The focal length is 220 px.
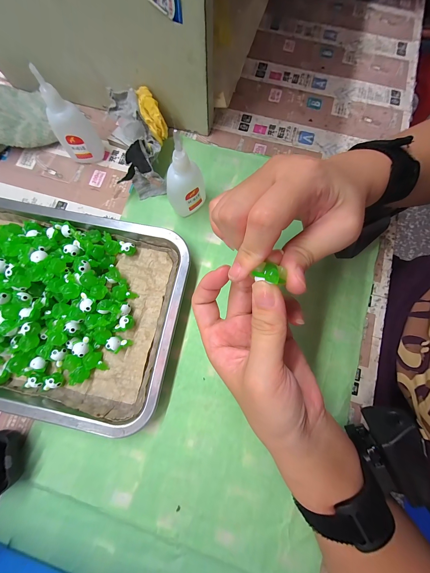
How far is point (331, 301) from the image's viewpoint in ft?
0.801

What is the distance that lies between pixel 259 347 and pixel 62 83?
39.6 centimetres

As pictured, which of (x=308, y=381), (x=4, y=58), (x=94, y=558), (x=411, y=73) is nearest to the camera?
(x=308, y=381)

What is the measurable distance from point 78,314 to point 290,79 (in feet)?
1.340

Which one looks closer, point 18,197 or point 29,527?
point 29,527

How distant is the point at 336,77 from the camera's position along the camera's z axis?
1.004ft

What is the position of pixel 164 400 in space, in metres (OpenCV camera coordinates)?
(-0.051, 0.117, 0.226)

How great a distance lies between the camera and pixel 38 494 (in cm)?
20.9

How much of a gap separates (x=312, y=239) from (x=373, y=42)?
1.299 feet

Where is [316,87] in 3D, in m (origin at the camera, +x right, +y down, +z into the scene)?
(0.140, -0.276, 0.306)

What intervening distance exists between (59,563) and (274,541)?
198mm

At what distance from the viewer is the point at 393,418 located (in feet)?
0.550

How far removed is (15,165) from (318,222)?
1.224 ft

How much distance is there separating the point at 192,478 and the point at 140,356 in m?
0.126

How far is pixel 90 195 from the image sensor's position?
27.9 cm

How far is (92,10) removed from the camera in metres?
0.206

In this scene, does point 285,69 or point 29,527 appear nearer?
point 29,527

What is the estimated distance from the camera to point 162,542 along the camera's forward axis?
0.663 ft

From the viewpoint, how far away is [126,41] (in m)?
0.220

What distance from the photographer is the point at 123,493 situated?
0.690 feet

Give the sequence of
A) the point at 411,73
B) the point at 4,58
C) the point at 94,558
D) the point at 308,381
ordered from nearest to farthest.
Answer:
1. the point at 308,381
2. the point at 94,558
3. the point at 4,58
4. the point at 411,73

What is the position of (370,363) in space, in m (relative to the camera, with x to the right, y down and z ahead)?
(0.164, 0.082, 0.233)

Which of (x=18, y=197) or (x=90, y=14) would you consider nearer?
(x=90, y=14)
